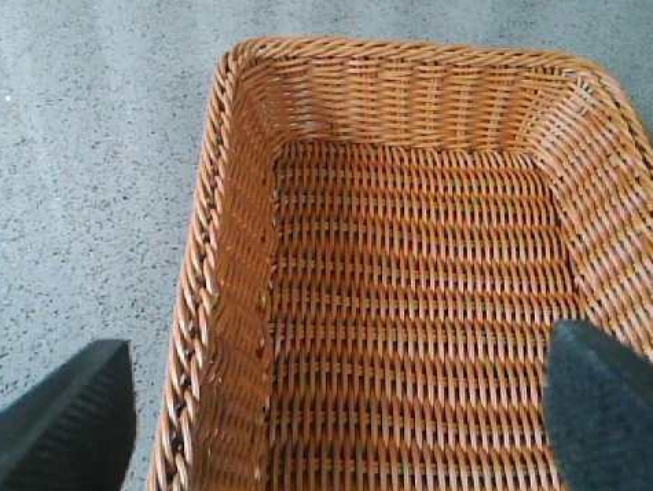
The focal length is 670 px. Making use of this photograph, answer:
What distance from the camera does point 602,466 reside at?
91 millimetres

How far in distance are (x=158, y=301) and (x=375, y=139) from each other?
168 millimetres

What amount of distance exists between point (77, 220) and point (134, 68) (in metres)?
0.140

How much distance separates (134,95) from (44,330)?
0.182 m

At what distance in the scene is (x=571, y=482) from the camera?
0.100 m

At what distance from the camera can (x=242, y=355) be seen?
0.310 meters

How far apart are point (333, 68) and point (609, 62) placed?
0.843 feet

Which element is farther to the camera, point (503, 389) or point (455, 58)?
point (455, 58)

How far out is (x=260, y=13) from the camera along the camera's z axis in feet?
1.734

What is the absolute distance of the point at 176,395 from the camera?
0.866ft

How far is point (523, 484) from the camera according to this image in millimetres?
305

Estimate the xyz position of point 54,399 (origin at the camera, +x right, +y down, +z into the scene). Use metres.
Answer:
(-0.033, 0.019, 0.087)

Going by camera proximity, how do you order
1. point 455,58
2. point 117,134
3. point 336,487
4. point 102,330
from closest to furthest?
point 336,487
point 102,330
point 455,58
point 117,134

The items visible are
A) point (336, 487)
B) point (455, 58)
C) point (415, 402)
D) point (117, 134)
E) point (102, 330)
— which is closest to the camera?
point (336, 487)

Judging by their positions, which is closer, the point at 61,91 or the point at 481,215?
the point at 481,215

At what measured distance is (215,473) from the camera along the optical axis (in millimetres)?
266

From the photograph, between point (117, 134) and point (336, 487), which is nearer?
point (336, 487)

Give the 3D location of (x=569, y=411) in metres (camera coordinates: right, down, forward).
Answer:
(0.036, 0.024, 0.100)

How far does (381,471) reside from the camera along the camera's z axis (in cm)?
30.6

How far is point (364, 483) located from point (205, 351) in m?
0.094

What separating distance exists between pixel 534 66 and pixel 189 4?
278 mm

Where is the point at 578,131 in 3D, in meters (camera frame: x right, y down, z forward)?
(0.155, -0.070, 0.406)

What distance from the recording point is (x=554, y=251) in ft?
1.264
